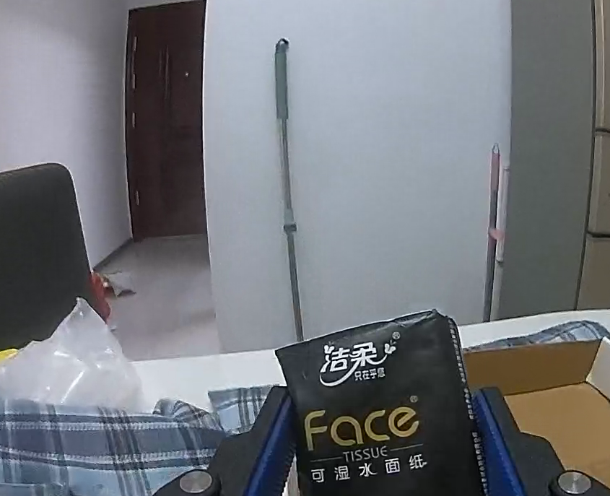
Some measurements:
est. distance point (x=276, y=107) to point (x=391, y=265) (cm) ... 60.2
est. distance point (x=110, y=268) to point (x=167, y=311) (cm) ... 109.6
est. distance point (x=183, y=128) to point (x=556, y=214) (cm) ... 337.9
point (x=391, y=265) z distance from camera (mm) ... 1383
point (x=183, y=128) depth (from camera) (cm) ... 375.1
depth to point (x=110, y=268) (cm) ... 325.3
